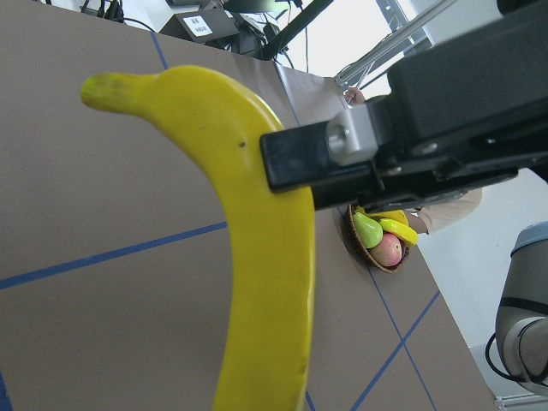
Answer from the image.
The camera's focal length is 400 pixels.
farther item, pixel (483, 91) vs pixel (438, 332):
pixel (438, 332)
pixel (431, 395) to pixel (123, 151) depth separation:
38.9 cm
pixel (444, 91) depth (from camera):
12.3 cm
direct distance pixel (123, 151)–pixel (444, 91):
54.6 cm
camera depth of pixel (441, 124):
12.3 cm
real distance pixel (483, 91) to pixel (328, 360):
70.1 cm
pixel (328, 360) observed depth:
74.3 cm
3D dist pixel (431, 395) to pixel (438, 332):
22.8 cm
